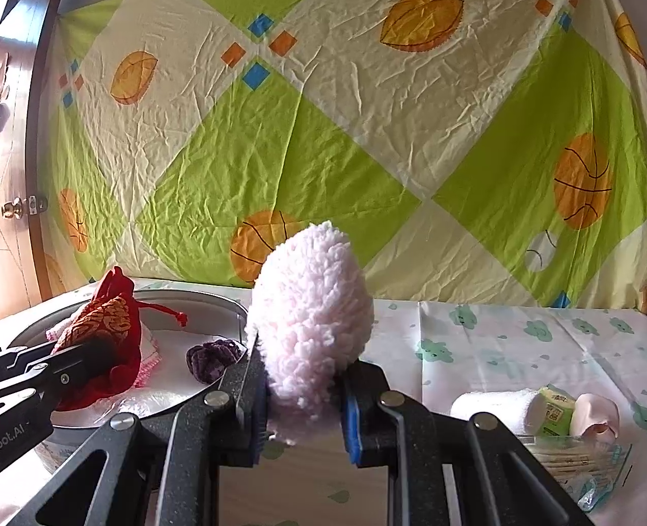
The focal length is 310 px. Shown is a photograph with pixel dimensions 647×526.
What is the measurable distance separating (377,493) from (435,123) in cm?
44.5

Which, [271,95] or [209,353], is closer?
[209,353]

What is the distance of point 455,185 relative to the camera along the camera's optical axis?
42.9cm

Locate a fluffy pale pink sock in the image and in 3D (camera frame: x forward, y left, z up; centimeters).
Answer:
(312, 314), at (9.6, 0.3, -1.6)

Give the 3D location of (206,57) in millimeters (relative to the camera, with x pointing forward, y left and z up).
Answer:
(438, 202, 365)

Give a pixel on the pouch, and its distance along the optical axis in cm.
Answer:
[109,320], 14.3 cm

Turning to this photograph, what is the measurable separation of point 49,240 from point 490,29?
1.181 metres

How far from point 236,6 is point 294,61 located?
176 mm

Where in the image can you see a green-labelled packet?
(555, 408)

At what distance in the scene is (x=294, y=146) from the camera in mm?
452

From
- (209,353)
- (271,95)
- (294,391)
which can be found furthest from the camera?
(271,95)

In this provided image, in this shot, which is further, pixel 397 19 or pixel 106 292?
pixel 397 19

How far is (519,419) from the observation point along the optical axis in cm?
15.7

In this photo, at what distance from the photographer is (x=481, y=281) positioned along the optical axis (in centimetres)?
47.0

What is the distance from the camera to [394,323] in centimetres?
43.0

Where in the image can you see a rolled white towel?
(495,406)

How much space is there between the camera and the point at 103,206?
0.567 metres

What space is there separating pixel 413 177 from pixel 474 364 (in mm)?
271

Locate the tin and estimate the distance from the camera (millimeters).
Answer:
(215, 299), 346 millimeters

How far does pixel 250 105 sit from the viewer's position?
44.7cm

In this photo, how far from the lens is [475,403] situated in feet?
0.670

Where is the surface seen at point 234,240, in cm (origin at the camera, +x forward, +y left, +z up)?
(52.0, 15.2, 3.9)
